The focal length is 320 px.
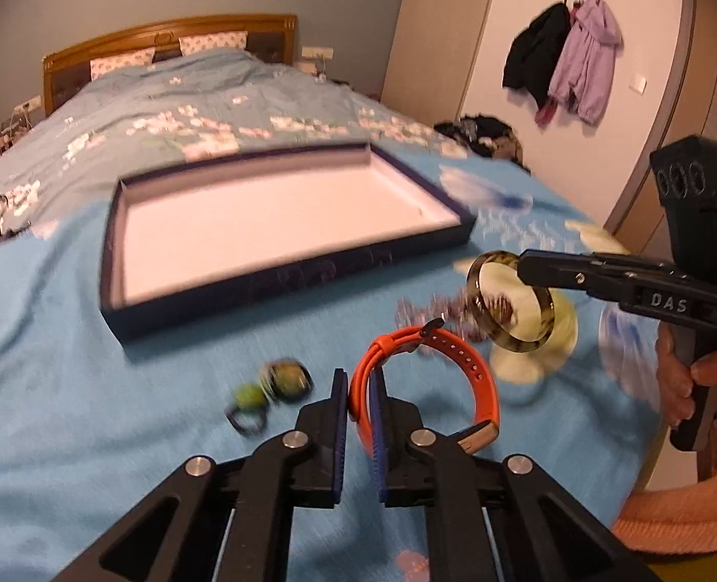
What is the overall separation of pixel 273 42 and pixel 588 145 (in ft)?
6.622

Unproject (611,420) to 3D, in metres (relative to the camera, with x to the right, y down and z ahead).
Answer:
(0.194, 0.098, 0.168)

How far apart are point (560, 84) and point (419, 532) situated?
172.5 centimetres

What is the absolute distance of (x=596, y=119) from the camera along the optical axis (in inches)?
40.78

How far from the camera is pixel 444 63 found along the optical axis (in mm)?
1719

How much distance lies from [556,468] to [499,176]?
460mm

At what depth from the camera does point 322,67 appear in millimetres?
1990

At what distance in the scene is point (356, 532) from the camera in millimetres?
111

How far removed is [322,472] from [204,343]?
5.07 inches

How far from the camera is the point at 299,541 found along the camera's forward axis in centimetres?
10.3

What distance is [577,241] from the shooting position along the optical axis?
0.364 metres

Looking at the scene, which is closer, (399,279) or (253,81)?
(399,279)

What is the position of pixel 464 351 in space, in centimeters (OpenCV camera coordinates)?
(4.9, 2.8, 13.8)

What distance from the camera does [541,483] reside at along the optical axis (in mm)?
54

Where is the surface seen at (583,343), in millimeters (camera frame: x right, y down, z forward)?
(196, 45, 221)

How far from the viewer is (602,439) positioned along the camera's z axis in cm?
15.6

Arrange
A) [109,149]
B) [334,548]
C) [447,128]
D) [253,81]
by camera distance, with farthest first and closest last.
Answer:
[447,128], [253,81], [109,149], [334,548]

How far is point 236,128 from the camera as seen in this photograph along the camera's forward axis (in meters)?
0.636

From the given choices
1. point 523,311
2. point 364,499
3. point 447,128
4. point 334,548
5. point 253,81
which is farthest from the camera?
point 447,128

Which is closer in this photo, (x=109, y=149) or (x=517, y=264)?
(x=517, y=264)

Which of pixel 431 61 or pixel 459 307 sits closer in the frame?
pixel 459 307

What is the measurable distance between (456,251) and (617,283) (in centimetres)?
16.9

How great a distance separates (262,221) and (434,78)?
7.393ft
